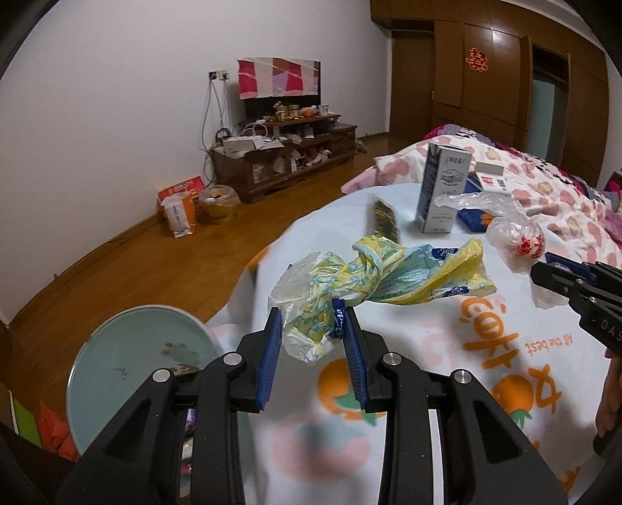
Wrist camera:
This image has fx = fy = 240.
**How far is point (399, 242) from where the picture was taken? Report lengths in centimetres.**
29.5 centimetres

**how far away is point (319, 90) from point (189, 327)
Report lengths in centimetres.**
253.7 centimetres

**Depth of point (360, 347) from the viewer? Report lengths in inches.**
3.2 inches

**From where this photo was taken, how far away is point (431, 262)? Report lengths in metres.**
0.124 metres

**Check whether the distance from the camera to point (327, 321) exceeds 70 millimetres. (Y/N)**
Y

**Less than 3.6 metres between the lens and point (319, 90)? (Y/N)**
Y

